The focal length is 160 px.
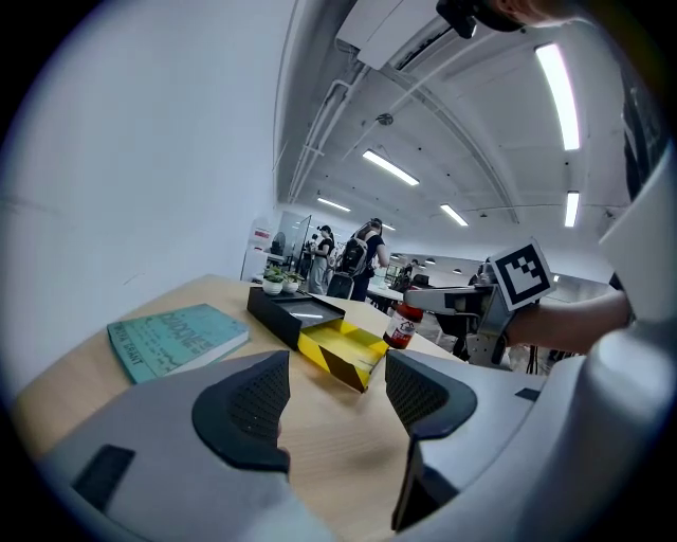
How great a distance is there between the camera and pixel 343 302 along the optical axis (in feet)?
3.174

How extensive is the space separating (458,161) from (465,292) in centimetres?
397.9

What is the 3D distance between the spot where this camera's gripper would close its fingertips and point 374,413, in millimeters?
229

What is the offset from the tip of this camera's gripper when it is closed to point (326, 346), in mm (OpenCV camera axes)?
(-42, 153, 299)

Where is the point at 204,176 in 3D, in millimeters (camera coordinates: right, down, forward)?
(-573, -404, 503)

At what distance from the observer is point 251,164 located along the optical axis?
1.101 m

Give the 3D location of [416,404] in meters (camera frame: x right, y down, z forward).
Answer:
(0.038, 0.066, 0.060)

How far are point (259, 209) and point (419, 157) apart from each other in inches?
134.28

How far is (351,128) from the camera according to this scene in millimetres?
2582

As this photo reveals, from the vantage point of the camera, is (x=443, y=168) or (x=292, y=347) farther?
(x=443, y=168)

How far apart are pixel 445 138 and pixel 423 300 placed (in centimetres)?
354.9

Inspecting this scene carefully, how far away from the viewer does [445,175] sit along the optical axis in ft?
9.996

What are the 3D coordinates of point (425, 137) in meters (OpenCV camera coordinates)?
(1.620, -2.495, 2.242)

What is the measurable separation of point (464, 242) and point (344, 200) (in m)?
4.395

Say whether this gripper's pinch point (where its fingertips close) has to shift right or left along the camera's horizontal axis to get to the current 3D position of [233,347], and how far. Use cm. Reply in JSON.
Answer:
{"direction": "left", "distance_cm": 22.9}

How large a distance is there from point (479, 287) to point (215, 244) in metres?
1.195

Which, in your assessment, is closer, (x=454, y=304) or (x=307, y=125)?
(x=454, y=304)

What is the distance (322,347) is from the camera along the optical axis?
31.9cm

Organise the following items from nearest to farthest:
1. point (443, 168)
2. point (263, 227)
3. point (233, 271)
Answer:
point (233, 271)
point (263, 227)
point (443, 168)

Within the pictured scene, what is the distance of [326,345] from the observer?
41.5cm

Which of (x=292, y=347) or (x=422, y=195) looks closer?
(x=292, y=347)

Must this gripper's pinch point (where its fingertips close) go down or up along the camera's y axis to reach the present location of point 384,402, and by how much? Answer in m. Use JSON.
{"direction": "down", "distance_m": 0.198}

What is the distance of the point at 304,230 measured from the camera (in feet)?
10.454

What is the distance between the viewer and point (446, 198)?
3931mm

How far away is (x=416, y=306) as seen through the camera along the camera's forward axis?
0.695 ft

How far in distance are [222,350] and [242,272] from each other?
6.760 ft

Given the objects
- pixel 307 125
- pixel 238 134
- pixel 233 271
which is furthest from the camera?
pixel 307 125
